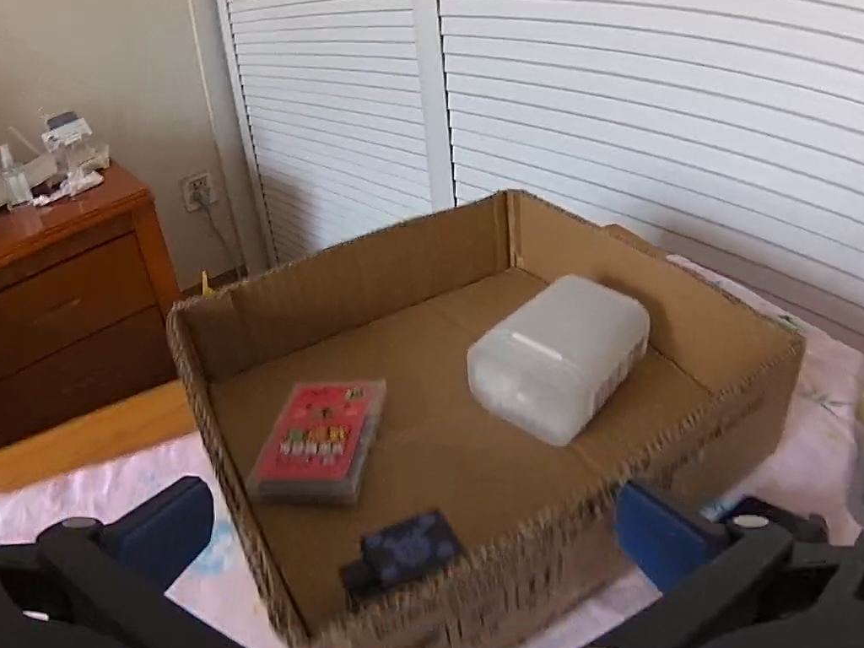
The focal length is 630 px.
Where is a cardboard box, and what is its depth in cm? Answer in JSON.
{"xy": [396, 303], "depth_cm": 43.4}
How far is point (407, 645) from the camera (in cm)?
19.1
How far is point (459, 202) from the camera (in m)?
0.86
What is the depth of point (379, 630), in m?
0.18
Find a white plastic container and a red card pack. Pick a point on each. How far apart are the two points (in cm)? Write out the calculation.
White plastic container: pixel (555, 359), depth ≈ 29.4 cm
Red card pack: pixel (311, 459), depth ≈ 29.8 cm
Gap across the image ≈ 12.6 cm
Depth gap = 29.8 − 29.4 = 0.4 cm
Distance = √(gap across the image² + depth gap²) = √(12.6² + 0.4²) = 12.6 cm
